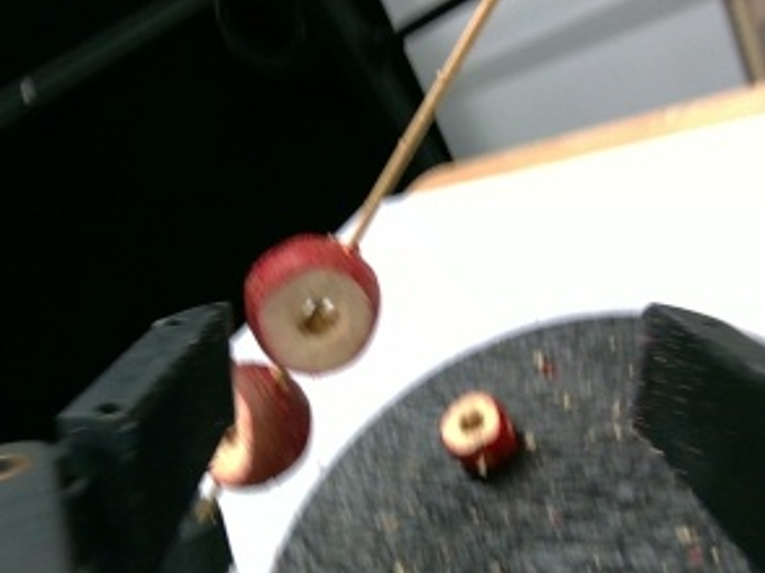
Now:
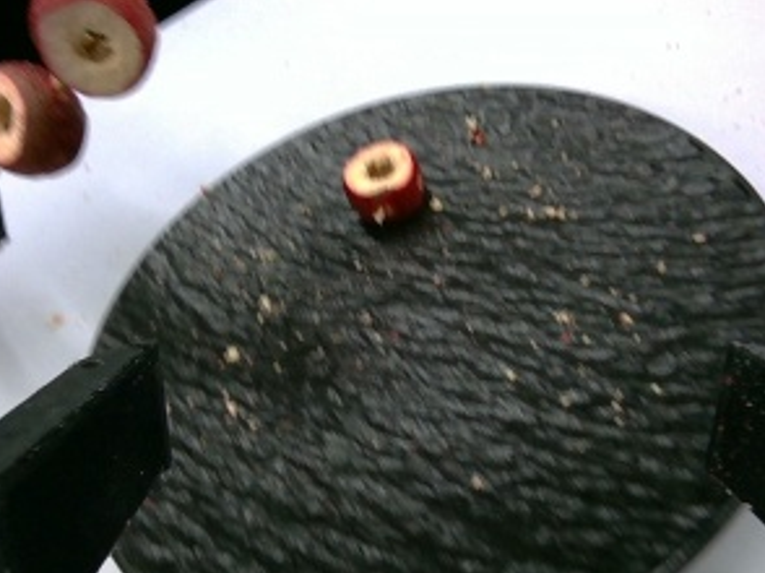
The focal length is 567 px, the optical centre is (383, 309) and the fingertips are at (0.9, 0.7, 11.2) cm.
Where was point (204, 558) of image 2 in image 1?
out of view
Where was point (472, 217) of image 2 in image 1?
[565, 444]
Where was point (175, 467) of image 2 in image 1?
out of view
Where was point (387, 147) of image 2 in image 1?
[473, 400]
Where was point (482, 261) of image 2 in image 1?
[588, 486]
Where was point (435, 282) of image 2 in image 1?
[551, 517]
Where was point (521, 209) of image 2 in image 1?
[608, 428]
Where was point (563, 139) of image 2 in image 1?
[625, 353]
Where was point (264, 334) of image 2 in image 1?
out of view
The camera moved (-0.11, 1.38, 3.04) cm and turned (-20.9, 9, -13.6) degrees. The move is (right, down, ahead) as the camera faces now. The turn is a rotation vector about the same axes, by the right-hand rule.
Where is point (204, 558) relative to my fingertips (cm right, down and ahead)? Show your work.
Same point in image 1: out of view, so can't triangulate
Depth by eye ~ 13.6 cm
Right of the camera = (x - centre x) * depth / focal length = (204 - 383) * 13.6 / 567 = -4.3 cm
Down from the camera = (y - centre y) * depth / focal length = (558 - 309) * 13.6 / 567 = 6.0 cm
Offset = (right, down, depth) - fingertips = (-4.3, 6.0, 13.6) - (0.9, 0.7, 11.2) = (-5.2, 5.3, 2.4) cm
Is that point where the fingertips would close? no
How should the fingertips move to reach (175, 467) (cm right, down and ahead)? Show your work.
Same point in image 1: out of view, so can't triangulate
Depth by eye ~ 15.8 cm
Right of the camera = (x - centre x) * depth / focal length = (175 - 383) * 15.8 / 567 = -5.8 cm
Down from the camera = (y - centre y) * depth / focal length = (467 - 309) * 15.8 / 567 = 4.4 cm
Offset = (right, down, depth) - fingertips = (-5.8, 4.4, 15.8) - (0.9, 0.7, 11.2) = (-6.7, 3.7, 4.6) cm
Is that point where the fingertips would close? no
